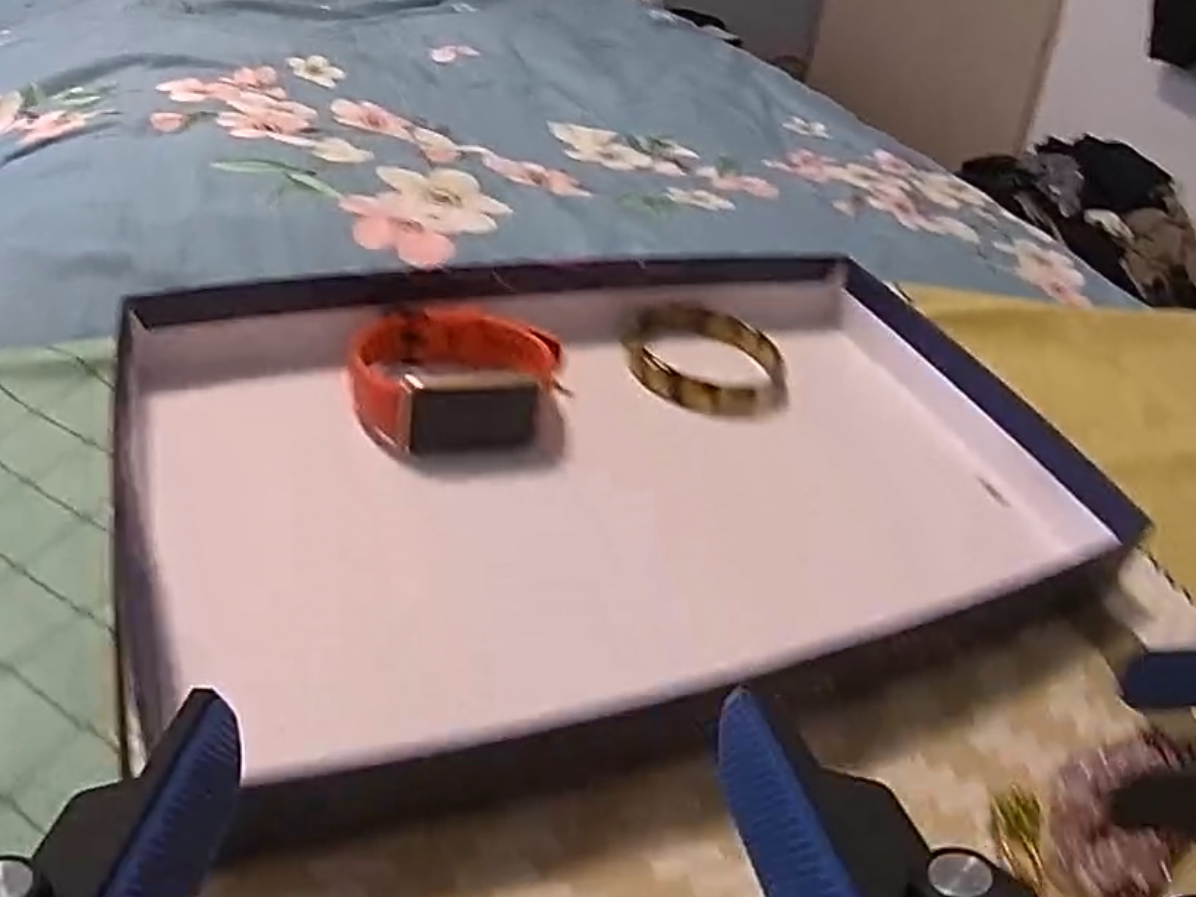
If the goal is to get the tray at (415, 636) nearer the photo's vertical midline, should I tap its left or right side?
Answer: Left
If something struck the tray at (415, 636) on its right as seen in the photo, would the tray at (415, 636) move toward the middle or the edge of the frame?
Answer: The edge
